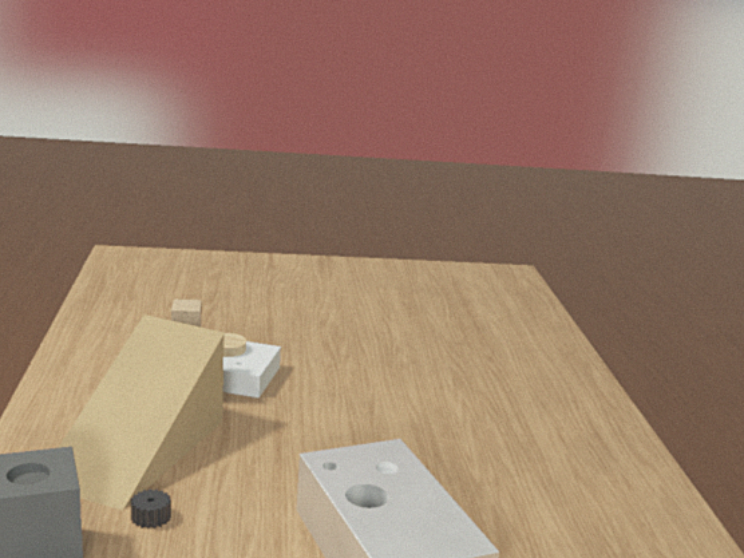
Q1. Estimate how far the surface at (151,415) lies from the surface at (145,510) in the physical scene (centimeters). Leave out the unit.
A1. 10.9

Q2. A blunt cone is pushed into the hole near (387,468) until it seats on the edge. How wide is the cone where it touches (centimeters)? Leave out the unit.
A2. 1.8

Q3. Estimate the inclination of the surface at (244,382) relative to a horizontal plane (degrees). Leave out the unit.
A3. 90

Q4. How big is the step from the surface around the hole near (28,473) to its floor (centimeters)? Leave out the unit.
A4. 0.7

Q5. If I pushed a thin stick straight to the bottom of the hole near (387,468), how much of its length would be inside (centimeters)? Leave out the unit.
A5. 0.5

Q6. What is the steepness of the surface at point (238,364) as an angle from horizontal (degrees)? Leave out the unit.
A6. 0

